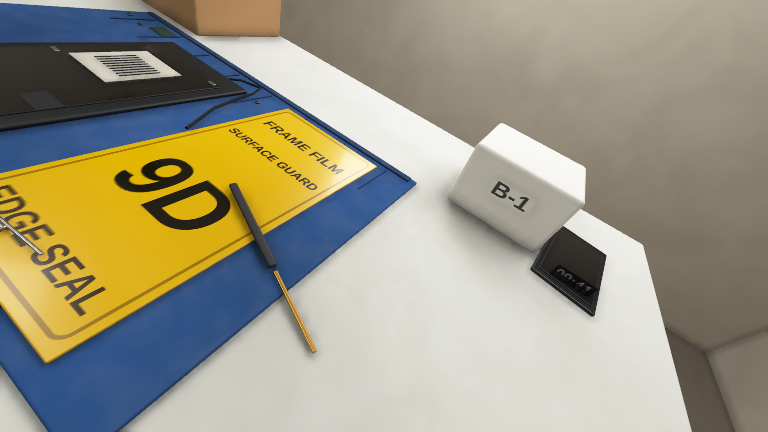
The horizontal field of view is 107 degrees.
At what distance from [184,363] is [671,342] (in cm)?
240.7

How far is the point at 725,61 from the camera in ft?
3.836

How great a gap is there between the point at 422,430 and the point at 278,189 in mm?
402

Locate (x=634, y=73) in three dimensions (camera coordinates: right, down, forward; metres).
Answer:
(1.166, -0.663, 1.324)

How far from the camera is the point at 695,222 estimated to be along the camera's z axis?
1449 mm

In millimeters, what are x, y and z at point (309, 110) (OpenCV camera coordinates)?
(-197, -279, 753)

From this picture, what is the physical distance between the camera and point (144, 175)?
0.426m

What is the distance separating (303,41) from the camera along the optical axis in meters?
2.194

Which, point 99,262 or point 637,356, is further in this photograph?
point 637,356

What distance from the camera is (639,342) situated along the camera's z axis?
1.672 ft

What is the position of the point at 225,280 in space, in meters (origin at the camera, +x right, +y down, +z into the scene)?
(-0.198, 0.080, 0.355)

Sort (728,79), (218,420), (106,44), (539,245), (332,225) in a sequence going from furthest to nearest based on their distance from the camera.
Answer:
(728,79) > (106,44) > (539,245) > (332,225) > (218,420)

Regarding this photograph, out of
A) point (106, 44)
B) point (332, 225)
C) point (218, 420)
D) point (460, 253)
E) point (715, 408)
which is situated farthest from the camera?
point (715, 408)

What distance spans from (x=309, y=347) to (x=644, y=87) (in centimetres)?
180.4

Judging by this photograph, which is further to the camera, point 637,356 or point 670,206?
point 670,206

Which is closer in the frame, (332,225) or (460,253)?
(332,225)

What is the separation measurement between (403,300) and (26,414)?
1.227 feet

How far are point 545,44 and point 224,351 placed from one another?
1821 mm

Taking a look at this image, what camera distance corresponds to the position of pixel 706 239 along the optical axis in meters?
1.456

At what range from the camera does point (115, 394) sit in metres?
0.252

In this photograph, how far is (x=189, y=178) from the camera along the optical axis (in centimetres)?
44.9

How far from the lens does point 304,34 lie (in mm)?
2161

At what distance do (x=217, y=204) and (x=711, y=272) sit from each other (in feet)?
7.485
